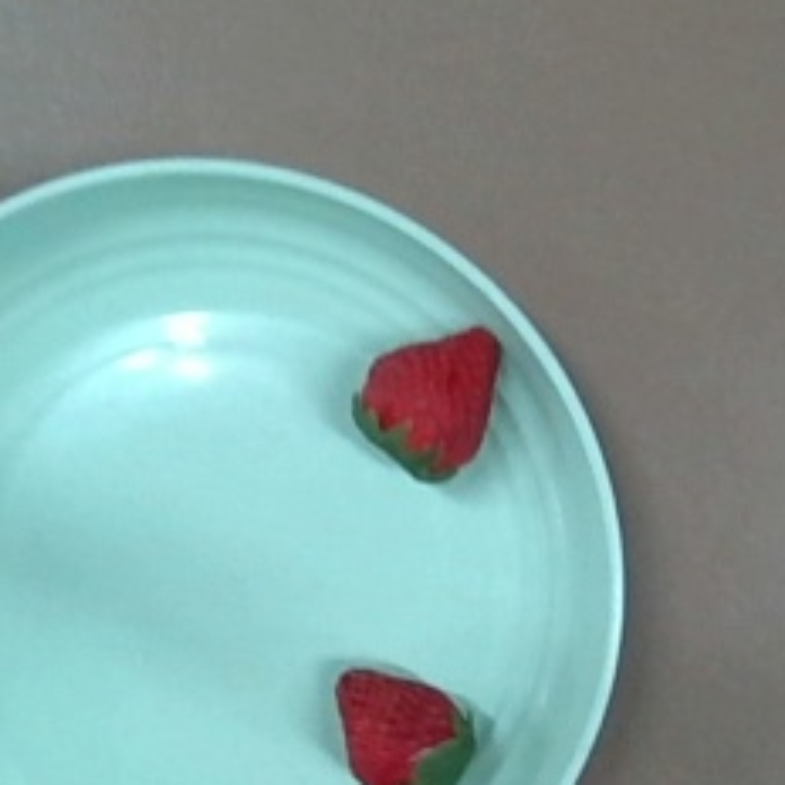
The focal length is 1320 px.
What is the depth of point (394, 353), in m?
0.305
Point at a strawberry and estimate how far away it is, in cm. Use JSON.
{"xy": [421, 407], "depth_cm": 29.8}
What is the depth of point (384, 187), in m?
0.321
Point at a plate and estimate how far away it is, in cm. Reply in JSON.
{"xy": [93, 549], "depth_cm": 32.7}
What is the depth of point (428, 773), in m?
0.316
